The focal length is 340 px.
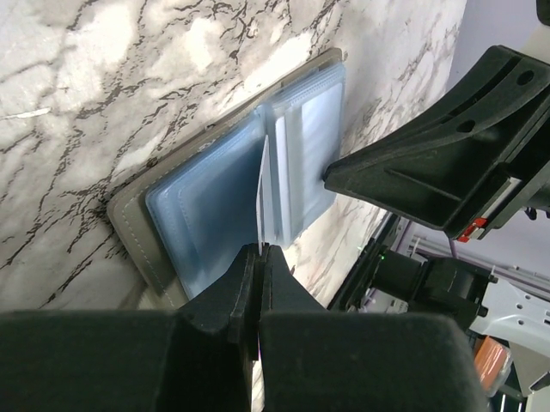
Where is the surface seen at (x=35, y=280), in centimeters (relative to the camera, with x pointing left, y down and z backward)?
(7.1, 2.1, -9.8)

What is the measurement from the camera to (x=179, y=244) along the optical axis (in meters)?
0.127

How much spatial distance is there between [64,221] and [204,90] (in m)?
0.067

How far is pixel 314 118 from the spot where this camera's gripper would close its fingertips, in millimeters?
76

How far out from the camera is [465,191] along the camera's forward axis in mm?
196

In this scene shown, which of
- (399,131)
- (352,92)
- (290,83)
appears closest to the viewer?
(290,83)

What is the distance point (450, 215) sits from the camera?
205 millimetres

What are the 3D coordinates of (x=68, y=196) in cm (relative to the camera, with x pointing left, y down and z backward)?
(6.1, -0.4, -9.8)

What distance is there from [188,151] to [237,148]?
0.021 meters

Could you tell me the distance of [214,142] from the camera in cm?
13.2

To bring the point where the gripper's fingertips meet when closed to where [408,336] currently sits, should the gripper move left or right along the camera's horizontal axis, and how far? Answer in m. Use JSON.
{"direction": "right", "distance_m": 0.019}

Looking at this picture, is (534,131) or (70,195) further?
(534,131)

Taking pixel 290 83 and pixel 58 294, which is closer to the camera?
pixel 58 294

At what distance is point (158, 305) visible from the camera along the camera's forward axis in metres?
0.145

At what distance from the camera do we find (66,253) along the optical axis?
10.3 centimetres

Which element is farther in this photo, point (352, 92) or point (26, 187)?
point (352, 92)

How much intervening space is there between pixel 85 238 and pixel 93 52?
2.19 inches

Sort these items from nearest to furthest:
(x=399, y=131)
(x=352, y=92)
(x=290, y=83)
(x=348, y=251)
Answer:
(x=290, y=83) → (x=399, y=131) → (x=352, y=92) → (x=348, y=251)

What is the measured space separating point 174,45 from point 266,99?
0.054 metres

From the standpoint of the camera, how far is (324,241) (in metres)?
0.303

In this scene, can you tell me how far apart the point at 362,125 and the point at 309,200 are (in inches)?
4.32

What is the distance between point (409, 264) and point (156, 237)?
1.390 ft

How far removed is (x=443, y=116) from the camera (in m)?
0.192

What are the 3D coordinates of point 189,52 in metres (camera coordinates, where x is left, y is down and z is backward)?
(0.031, -0.054, -0.116)

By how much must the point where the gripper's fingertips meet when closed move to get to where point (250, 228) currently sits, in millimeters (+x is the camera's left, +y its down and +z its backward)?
(7, -10, -15)

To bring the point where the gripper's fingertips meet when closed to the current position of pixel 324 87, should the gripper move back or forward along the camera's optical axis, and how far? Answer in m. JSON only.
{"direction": "forward", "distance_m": 0.023}

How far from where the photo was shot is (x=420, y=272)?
466mm
